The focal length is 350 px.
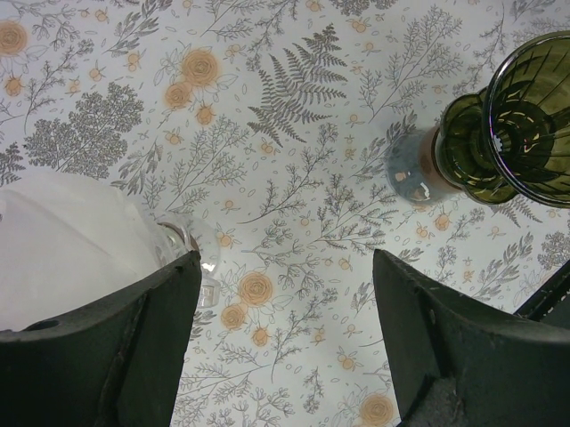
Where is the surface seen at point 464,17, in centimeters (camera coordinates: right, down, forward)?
(21.0, -23.8, 41.6)

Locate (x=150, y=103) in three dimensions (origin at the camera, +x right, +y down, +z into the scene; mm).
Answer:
(-162, -128, 401)

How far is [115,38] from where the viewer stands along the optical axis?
0.401m

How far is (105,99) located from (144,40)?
0.270 ft

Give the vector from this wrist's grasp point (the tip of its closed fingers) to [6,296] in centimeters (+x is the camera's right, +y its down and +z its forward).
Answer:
(-13.9, 2.1, 2.3)

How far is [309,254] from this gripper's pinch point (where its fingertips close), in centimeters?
25.9

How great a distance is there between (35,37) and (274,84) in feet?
0.919

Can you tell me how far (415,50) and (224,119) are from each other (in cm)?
24.1

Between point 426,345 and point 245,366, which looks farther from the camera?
point 245,366

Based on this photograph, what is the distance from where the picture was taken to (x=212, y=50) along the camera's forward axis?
15.93 inches

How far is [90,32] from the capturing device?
1.312 ft

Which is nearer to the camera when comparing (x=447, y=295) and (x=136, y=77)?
(x=447, y=295)

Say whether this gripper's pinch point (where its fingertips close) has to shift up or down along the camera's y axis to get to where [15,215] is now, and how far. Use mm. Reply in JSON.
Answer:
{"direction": "up", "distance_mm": 19}

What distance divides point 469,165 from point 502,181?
0.026m

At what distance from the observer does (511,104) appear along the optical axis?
0.257 metres

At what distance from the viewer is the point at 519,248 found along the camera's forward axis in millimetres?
415

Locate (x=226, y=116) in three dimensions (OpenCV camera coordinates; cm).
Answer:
(-7.4, -11.3, 40.4)

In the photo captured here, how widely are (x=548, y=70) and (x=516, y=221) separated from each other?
0.777 feet

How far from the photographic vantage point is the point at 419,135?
0.412 metres

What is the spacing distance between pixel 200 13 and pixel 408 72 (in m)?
0.254

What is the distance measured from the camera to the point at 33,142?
1.300ft

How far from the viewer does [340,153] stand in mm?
409

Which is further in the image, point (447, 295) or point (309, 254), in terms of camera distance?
point (309, 254)

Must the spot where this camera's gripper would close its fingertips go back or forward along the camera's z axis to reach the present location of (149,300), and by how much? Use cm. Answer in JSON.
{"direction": "back", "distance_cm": 5.4}

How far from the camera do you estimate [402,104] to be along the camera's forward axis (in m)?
0.412
